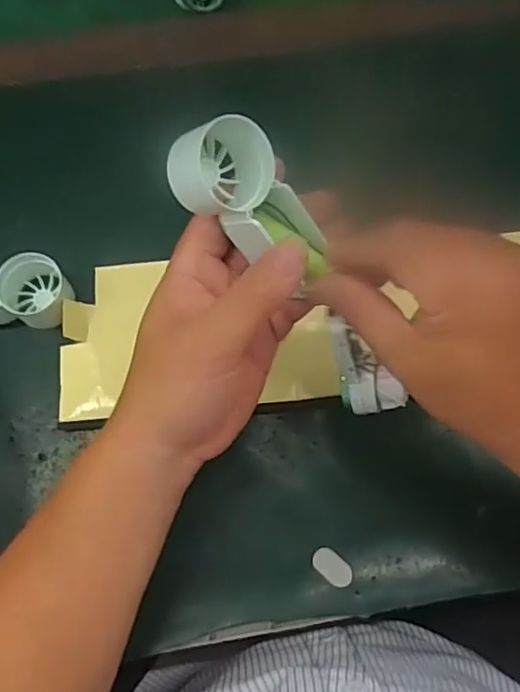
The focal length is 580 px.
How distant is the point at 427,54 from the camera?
48.5 cm

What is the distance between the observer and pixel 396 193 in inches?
20.87

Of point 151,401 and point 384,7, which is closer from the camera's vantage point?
point 151,401

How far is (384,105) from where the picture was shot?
0.507m

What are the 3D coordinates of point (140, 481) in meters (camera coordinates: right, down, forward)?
(-0.056, 0.064, 0.271)

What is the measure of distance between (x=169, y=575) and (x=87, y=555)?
0.095 metres

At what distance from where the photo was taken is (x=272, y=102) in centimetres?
51.4

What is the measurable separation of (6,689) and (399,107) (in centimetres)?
49.3

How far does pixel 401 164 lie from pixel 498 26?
0.399 ft

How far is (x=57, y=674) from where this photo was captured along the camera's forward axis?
0.890 feet

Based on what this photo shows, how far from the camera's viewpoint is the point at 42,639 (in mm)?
268

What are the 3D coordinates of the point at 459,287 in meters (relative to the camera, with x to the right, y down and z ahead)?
(0.079, -0.023, 0.229)

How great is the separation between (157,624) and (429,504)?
184 mm

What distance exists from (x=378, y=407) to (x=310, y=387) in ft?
0.142

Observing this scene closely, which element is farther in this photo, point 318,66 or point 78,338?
point 318,66

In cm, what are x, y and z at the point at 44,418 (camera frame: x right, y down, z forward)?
(-13.6, 4.6, 37.0)

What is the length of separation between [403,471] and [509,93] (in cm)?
31.1

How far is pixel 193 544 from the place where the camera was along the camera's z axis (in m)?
0.358

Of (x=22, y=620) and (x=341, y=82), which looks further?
(x=341, y=82)

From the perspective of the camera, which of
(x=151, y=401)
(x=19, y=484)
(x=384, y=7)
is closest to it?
(x=151, y=401)

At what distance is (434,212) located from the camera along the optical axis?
1.708 ft

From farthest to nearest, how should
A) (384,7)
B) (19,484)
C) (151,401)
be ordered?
(384,7) → (19,484) → (151,401)

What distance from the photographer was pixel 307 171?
53.6 centimetres
